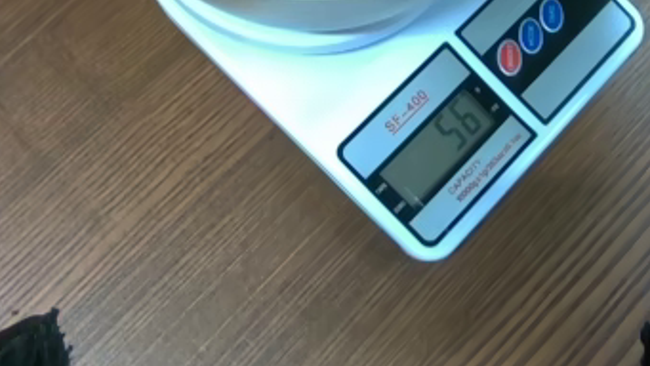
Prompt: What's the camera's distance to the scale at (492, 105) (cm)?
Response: From the viewpoint of this photo, the scale at (492, 105) is 25.5 cm away.

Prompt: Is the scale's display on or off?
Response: On, showing digits

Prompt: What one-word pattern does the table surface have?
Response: Woodgrain

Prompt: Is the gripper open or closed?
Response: Open

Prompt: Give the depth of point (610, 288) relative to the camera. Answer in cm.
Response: The estimated depth of point (610, 288) from the camera is 26.3 cm.

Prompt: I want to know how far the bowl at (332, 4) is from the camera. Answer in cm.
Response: Measured from the camera, the bowl at (332, 4) is 17.8 cm away.

